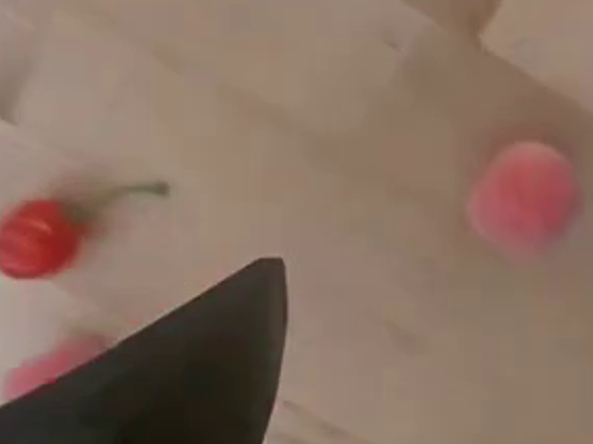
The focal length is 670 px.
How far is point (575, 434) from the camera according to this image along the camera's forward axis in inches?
8.85

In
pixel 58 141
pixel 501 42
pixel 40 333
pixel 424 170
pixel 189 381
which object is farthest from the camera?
pixel 40 333

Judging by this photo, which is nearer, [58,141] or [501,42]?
[501,42]

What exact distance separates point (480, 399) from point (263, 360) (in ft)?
0.533

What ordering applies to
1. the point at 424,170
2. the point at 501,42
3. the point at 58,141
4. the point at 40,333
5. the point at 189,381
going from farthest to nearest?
the point at 40,333
the point at 58,141
the point at 424,170
the point at 501,42
the point at 189,381

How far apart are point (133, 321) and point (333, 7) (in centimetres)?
13.0

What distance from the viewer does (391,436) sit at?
9.57 inches

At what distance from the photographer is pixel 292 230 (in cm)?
22.2

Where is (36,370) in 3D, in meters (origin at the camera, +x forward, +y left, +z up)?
(0.258, 0.089, -0.051)

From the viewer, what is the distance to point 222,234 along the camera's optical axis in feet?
0.751

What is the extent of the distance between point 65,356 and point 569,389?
0.175m

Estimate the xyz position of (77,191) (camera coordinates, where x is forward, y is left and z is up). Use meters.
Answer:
(0.236, 0.070, 0.011)

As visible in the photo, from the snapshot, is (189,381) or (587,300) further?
(587,300)

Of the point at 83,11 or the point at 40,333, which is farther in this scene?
the point at 40,333

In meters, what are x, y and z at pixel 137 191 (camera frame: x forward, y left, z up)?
(0.231, 0.050, 0.011)

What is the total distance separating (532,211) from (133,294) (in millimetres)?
139

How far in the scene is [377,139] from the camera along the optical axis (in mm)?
204

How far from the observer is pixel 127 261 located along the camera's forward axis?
0.242 m

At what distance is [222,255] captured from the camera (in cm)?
23.2

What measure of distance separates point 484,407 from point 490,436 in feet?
0.040

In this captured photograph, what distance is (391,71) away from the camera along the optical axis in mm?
195

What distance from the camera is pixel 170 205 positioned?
0.230 m

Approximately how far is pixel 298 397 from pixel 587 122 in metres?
0.138
